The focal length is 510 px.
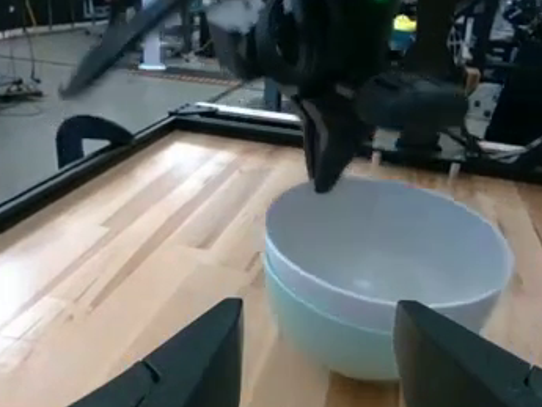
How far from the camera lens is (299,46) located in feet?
0.912

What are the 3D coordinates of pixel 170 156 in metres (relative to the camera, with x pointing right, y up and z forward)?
(-0.135, 0.063, 0.694)

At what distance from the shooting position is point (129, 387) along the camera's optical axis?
6.7cm

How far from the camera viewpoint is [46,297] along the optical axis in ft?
1.253

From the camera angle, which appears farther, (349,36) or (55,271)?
(55,271)

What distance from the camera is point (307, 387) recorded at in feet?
1.022

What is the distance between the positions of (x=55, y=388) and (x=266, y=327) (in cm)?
14.3

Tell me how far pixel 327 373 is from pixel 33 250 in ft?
0.918

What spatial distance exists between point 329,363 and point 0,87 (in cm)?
432.5

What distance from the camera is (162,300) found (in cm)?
38.7

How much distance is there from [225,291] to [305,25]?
21.8 cm

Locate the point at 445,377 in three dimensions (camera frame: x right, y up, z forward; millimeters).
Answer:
(27, -27, 77)

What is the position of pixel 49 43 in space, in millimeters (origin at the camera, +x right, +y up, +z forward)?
(-2179, 1570, 5135)

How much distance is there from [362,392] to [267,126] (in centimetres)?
54.8

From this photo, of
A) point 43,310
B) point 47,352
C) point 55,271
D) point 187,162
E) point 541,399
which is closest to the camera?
point 541,399

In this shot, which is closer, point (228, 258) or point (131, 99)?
point (228, 258)

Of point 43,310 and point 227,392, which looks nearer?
point 227,392

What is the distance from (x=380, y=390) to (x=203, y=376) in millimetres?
270

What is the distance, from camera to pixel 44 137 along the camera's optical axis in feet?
11.044

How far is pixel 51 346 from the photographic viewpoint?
33.2 cm

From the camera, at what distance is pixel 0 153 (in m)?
3.082

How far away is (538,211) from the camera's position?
0.599 meters

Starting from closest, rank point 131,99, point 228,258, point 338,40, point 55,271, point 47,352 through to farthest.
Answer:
1. point 338,40
2. point 47,352
3. point 55,271
4. point 228,258
5. point 131,99
